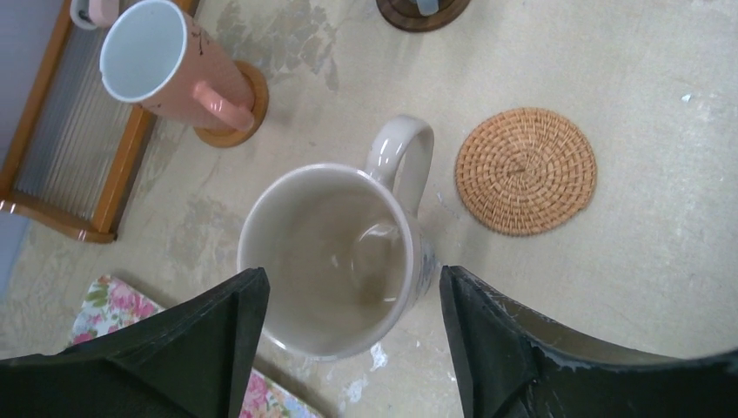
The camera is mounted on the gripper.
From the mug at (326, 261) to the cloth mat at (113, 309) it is 27.3 cm.
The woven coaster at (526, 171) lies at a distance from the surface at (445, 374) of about 16.6 cm.
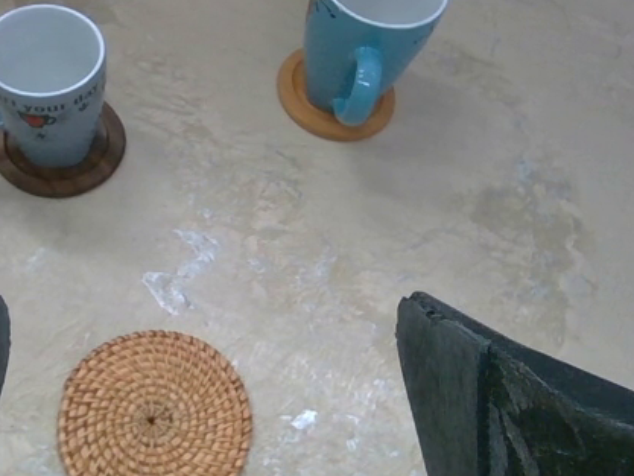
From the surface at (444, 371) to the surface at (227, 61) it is 41.4 cm.
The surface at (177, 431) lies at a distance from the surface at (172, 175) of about 17.1 cm.
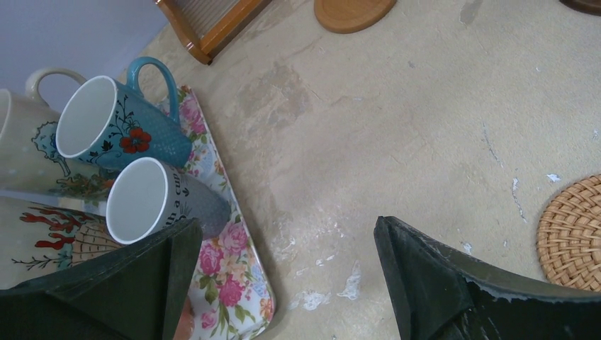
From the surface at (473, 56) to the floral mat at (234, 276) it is 27.7 cm.
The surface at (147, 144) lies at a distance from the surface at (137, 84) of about 5.8 cm.
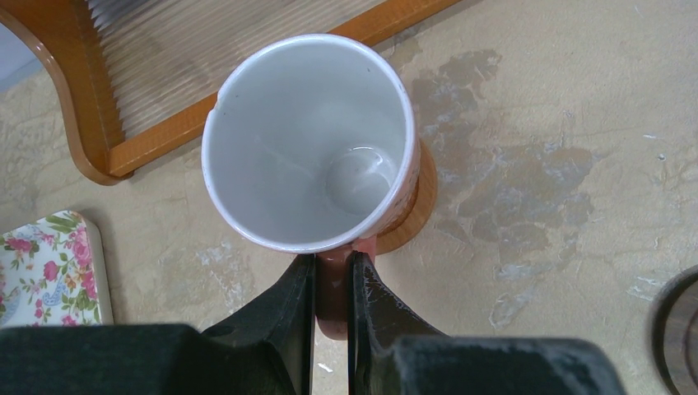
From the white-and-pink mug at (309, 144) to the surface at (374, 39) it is 10.7 cm.
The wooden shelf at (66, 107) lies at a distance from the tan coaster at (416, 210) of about 25.6 cm.
